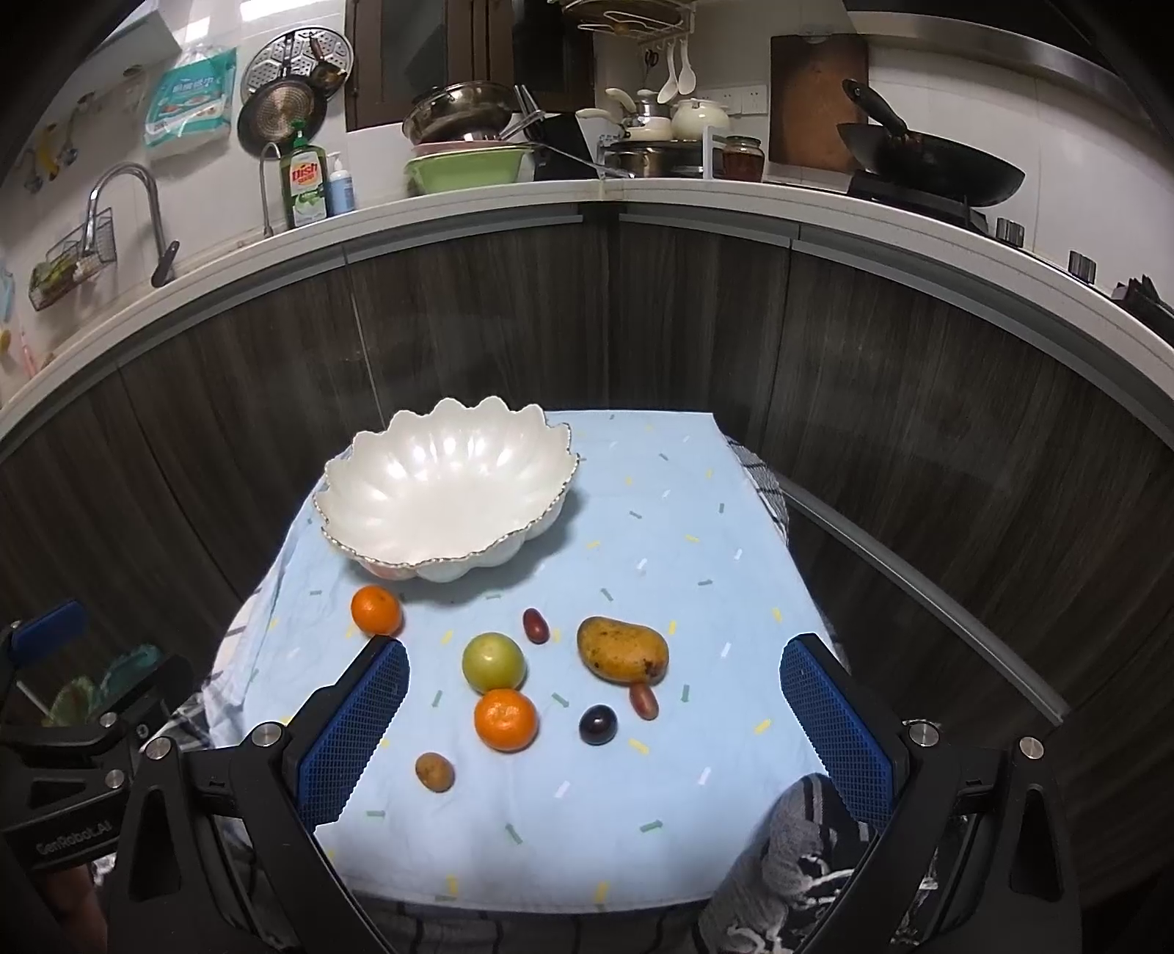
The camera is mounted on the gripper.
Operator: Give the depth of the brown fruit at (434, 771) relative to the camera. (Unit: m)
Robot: 0.25 meters
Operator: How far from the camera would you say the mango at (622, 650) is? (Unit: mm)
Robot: 316 millimeters
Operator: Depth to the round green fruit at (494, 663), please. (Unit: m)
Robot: 0.31 meters
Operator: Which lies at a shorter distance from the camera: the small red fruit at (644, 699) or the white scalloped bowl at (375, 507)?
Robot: the small red fruit
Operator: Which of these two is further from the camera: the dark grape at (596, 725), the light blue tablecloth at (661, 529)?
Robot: the light blue tablecloth
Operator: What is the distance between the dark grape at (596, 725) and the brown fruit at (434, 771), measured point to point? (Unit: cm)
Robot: 12 centimeters
